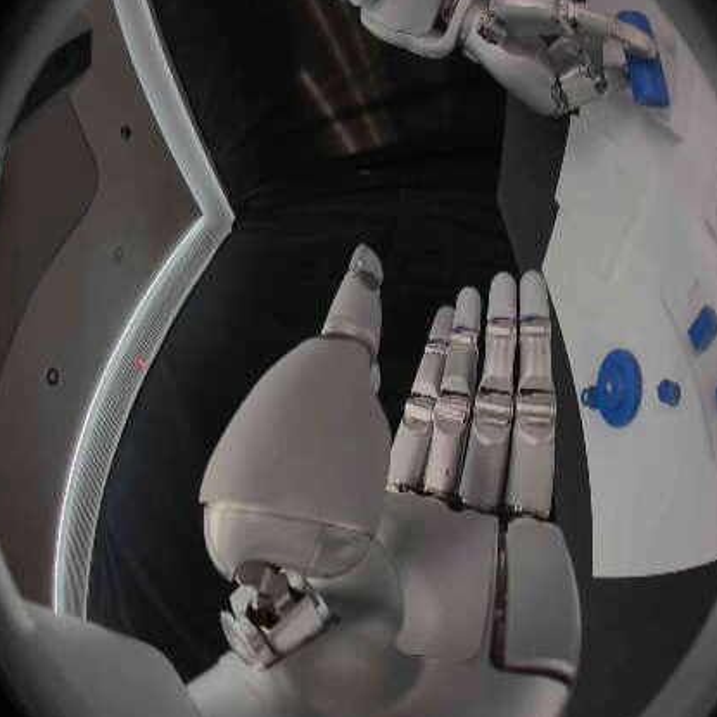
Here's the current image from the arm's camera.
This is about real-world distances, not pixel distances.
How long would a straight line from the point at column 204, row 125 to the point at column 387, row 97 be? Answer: 130 cm
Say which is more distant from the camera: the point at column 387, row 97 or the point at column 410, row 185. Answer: the point at column 410, row 185
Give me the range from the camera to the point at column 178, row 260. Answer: 130 cm
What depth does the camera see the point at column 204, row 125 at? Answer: 115 cm
